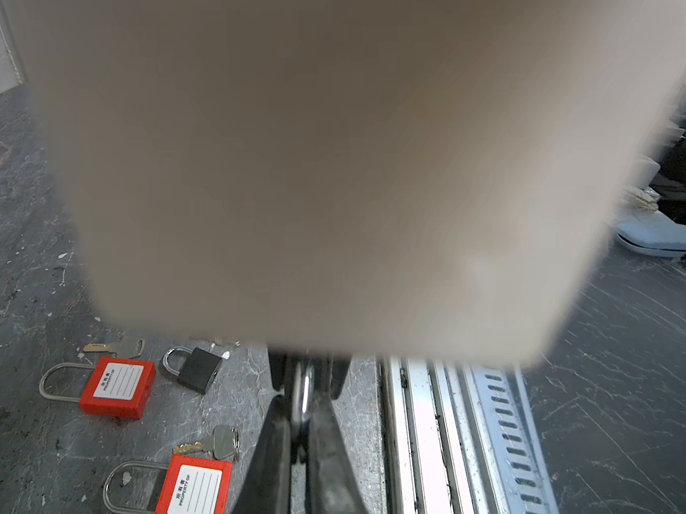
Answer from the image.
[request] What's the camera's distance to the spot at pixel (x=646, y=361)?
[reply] 44.9 centimetres
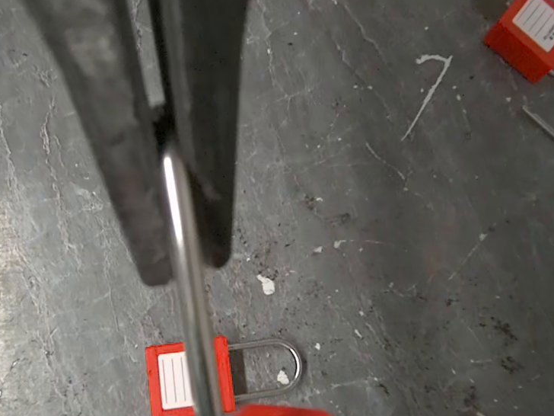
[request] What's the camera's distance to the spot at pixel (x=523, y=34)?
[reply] 36.7 centimetres
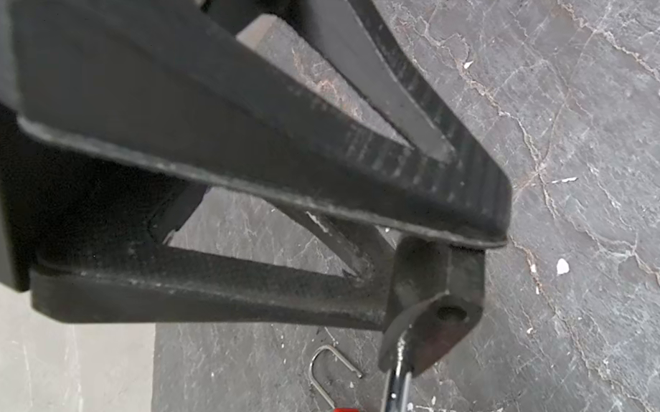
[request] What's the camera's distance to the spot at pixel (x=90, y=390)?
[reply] 63.5 centimetres
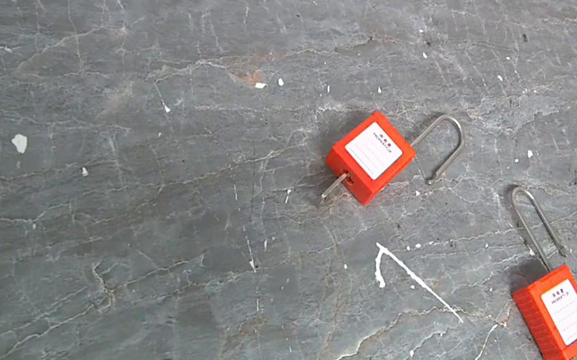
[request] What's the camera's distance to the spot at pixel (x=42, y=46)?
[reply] 29.1 centimetres
